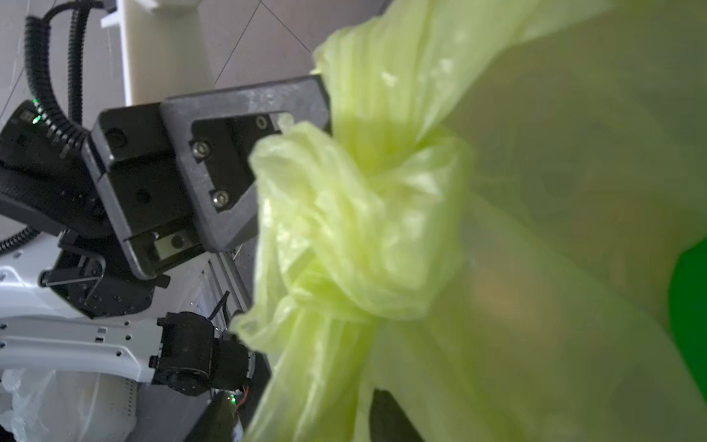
With the spot at (26, 128) set to zero depth, the spot at (10, 293) sits at seven centimetres.
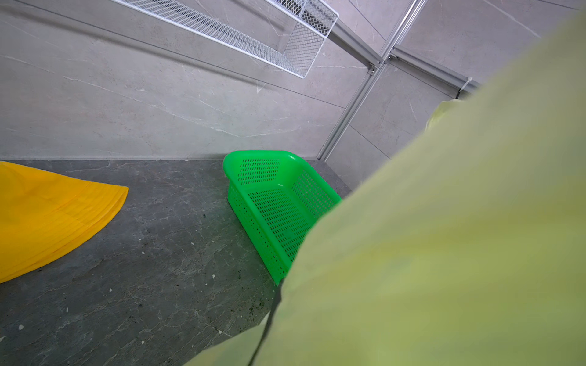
With the spot at (237, 213) set to zero depth, the spot at (409, 64) sits at twenty-eight centimetres.
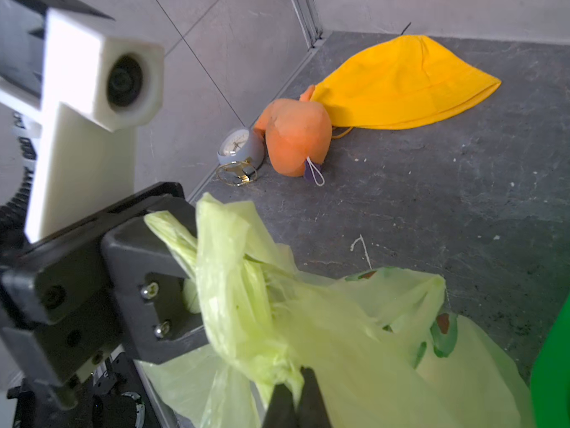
With the spot at (86, 132) set to zero depth, the spot at (467, 134) sits at twenty-six centimetres.
